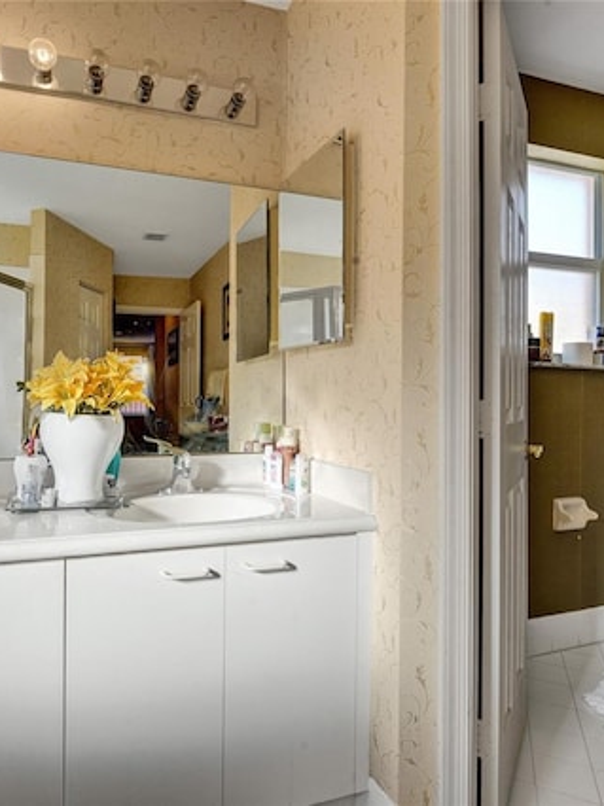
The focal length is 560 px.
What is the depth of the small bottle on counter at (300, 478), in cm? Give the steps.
Opposite edges: (300, 453), (300, 498)
Physical size ≈ 13.9 cm
Size in the image = 498 - 453 = 45 px
Distance = focal length × physical size / size in the image = 560 × 13.9 / 45 = 173.0 cm
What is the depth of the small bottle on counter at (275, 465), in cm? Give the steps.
Opposite edges: (273, 445), (274, 489)
Physical size ≈ 14.6 cm
Size in the image = √((274 - 273)² + (489 - 445)²) = 44 px
Distance = focal length × physical size / size in the image = 560 × 14.6 / 44 = 185.8 cm
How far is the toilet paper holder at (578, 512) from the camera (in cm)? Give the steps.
Opposite edges: (551, 514), (598, 514)
Physical size ≈ 20.1 cm
Size in the image = 598 - 551 = 47 px
Distance = focal length × physical size / size in the image = 560 × 20.1 / 47 = 239.5 cm
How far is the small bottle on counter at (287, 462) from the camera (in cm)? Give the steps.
Opposite edges: (287, 426), (287, 490)
Physical size ≈ 20.7 cm
Size in the image = 490 - 426 = 64 px
Distance = focal length × physical size / size in the image = 560 × 20.7 / 64 = 181.1 cm
